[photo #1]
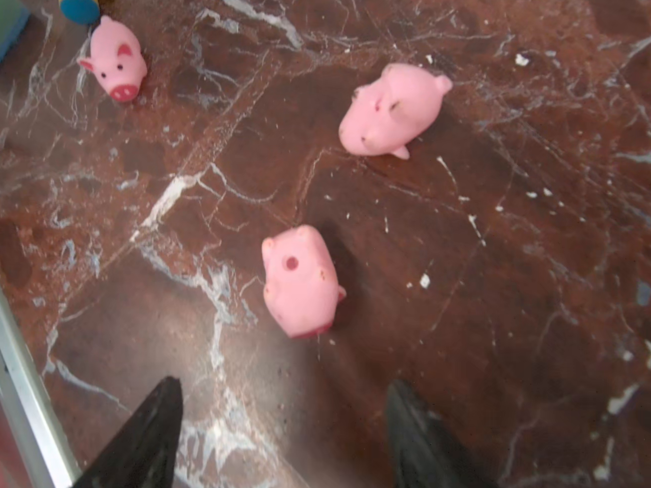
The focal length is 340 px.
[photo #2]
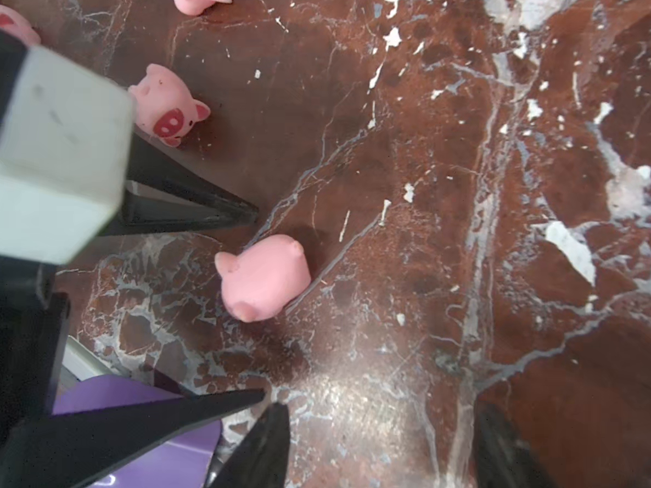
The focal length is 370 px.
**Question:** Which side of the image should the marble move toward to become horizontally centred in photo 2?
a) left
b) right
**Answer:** a

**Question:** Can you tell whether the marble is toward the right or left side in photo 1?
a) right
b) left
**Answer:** a

